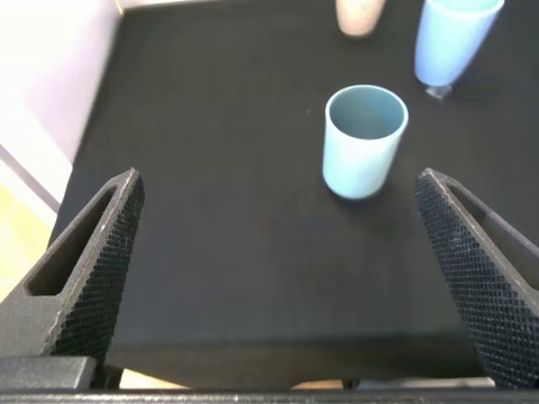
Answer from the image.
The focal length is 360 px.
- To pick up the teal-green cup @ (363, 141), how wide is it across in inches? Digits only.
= 2.6
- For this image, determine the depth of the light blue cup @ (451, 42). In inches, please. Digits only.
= 15.9
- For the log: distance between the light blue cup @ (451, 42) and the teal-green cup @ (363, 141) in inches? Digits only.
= 7.9
